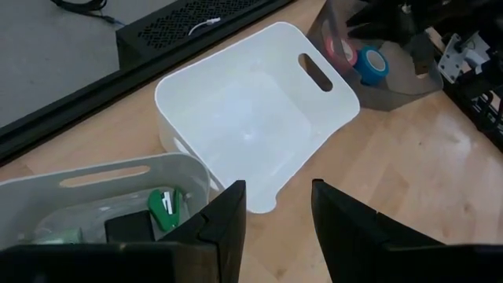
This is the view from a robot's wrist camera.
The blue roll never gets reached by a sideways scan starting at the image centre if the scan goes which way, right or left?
left
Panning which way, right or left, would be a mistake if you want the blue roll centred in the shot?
left
